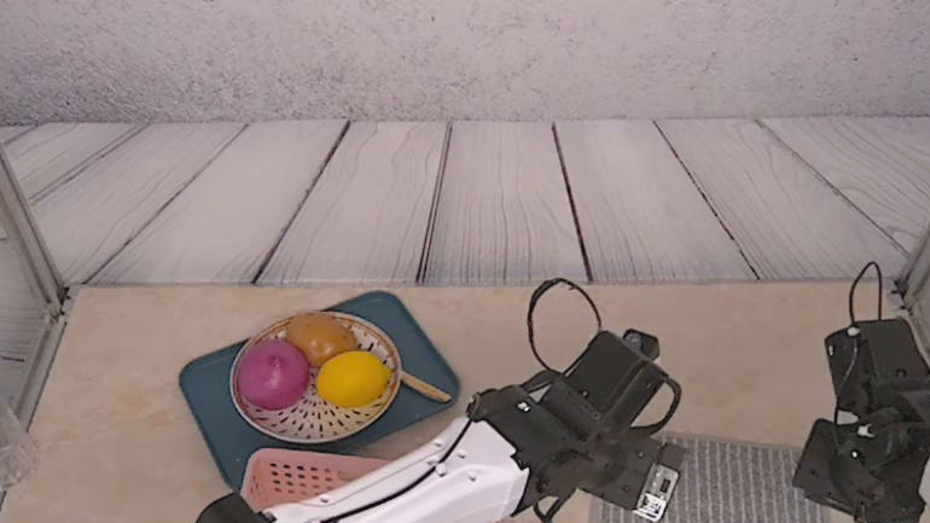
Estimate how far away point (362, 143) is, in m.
1.102
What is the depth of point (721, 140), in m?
1.100
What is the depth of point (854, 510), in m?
0.771
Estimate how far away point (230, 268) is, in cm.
126.0
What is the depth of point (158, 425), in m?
1.097
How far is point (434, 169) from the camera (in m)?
1.135
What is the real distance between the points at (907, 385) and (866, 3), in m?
0.511
